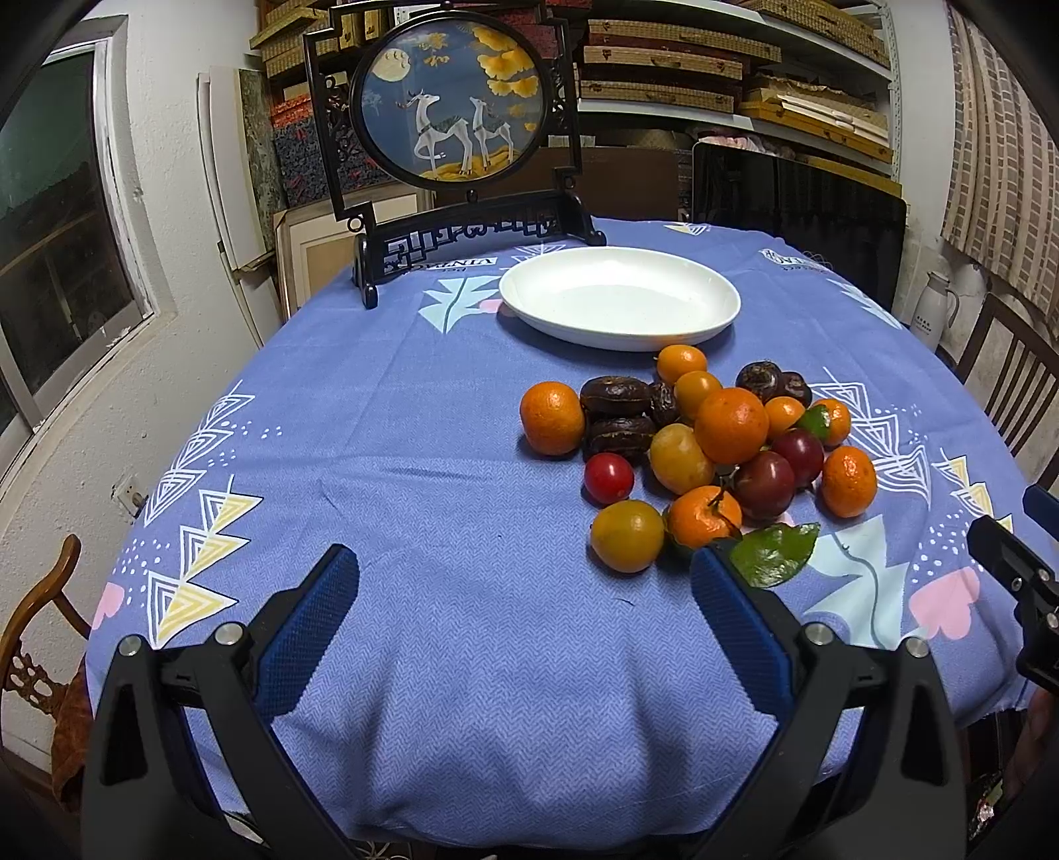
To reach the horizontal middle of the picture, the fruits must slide left.
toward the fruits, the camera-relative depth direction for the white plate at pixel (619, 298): closer
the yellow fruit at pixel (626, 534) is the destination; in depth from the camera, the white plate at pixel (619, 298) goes closer
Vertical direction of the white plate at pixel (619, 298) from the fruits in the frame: up
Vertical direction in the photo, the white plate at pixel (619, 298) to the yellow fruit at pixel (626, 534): down.
